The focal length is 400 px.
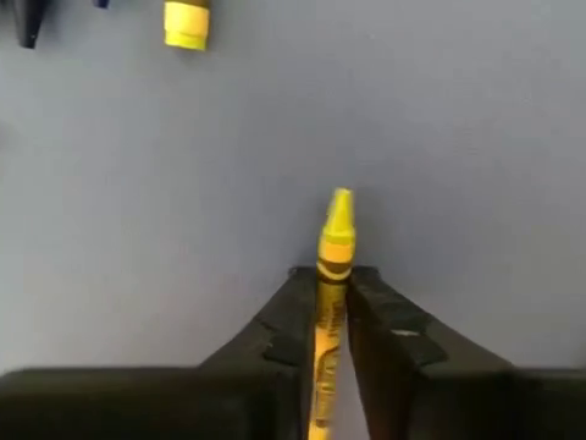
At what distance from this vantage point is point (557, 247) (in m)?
0.096

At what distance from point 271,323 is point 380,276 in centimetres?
3.8

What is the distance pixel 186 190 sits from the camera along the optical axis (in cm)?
9.3

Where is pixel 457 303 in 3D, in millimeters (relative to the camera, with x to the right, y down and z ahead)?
(42, 22, 102)

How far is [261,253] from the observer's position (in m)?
0.098

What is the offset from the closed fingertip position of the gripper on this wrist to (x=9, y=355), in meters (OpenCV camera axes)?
(-0.092, 0.019, 0.003)

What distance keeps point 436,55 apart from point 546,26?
0.022 m

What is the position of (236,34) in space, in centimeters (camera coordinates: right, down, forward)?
(-1.1, -3.7, 8.0)

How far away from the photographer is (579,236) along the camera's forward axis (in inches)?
3.71

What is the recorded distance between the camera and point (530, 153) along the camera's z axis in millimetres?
88

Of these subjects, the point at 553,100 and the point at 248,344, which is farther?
the point at 553,100

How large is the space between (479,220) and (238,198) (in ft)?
0.187

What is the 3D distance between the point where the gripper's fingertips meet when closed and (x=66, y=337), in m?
0.075

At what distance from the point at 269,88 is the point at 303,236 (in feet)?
0.114

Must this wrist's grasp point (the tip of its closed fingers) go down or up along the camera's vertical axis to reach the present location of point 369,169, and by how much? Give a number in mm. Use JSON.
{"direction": "up", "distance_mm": 30}

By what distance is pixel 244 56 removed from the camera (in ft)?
0.269

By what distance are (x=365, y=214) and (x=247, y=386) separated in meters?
0.064

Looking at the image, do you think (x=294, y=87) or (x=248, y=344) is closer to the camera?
(x=248, y=344)

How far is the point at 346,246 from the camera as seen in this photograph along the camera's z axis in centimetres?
9.0

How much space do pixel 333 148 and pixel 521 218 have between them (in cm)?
4.8

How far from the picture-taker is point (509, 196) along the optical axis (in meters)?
0.091

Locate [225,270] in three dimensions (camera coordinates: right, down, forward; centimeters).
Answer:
(-1.7, 1.3, 10.0)

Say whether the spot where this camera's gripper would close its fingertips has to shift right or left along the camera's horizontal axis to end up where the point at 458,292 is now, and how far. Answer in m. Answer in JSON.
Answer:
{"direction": "right", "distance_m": 0.031}

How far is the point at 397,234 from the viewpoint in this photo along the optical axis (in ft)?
0.313
